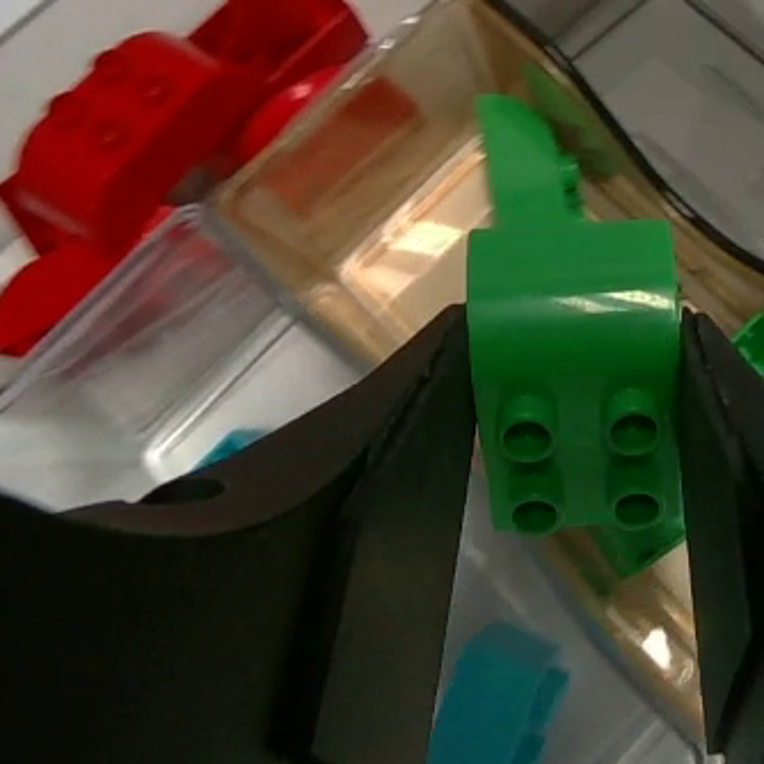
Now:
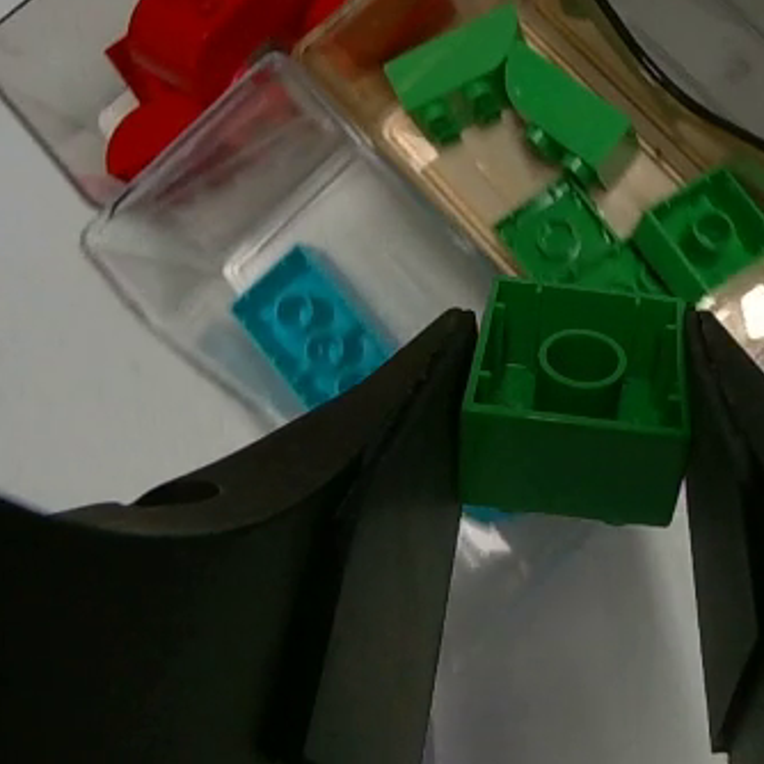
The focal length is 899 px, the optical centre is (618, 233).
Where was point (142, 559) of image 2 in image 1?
on the gripper
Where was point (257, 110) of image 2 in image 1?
[180, 266]
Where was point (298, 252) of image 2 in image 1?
[228, 441]
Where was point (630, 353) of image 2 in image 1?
moved
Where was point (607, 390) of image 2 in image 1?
moved
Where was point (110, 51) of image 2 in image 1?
out of view
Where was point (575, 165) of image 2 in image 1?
hidden
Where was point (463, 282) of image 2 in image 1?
hidden
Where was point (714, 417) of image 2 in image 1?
on the gripper
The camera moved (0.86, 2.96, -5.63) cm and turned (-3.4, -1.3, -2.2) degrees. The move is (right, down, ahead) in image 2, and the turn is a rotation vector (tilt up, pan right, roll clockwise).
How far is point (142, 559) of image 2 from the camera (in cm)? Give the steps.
In image 1: it moves with the camera, so can't triangulate
Depth by eye ≈ 4.4 cm
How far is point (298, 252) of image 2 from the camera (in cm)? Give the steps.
In image 1: (228, 441)
Lens distortion: small
With the camera's turn undone = (228, 441) rotated by (3.4, 1.3, 2.2) degrees = (250, 369)
Disparity in y = 369 − 252 = 117 px
Pixels from centre = 369 − 233 = 136 px
Depth = (focal length × move down − pixels from centre × move ahead) ÷ disparity = (899 × 2.96 − 136 × (-5.63)) ÷ 117 = (2661.04 − (-765.68)) ÷ 117 = 3426.72 ÷ 117 = 29.3 cm
